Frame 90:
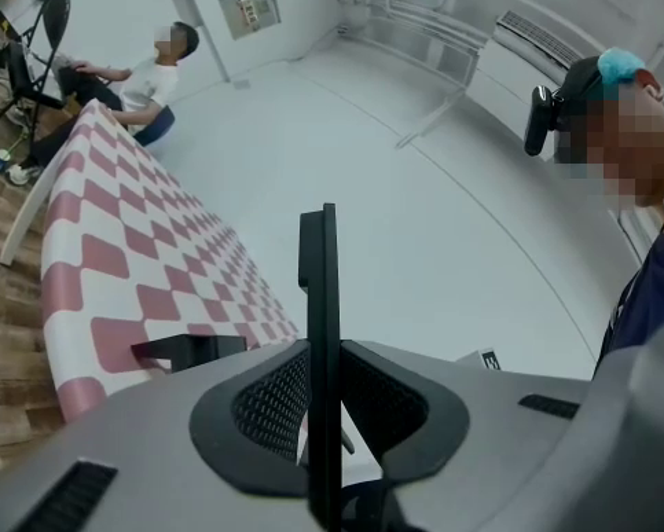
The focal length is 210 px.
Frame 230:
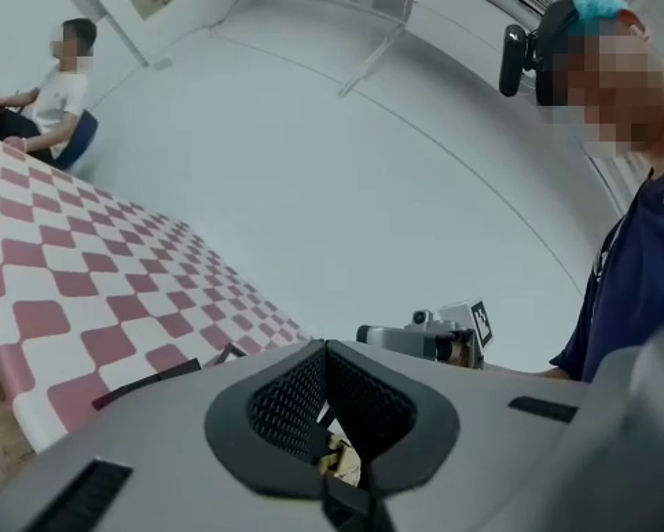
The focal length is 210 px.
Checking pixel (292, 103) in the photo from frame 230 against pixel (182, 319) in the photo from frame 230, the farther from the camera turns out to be pixel (292, 103) in the photo from frame 230.
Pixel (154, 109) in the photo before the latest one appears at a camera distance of 76.5 centimeters.
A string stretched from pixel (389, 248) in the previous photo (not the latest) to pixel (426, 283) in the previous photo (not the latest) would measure 28.2 centimeters.
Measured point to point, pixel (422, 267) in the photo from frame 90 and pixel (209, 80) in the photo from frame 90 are 248.7 centimeters apart.
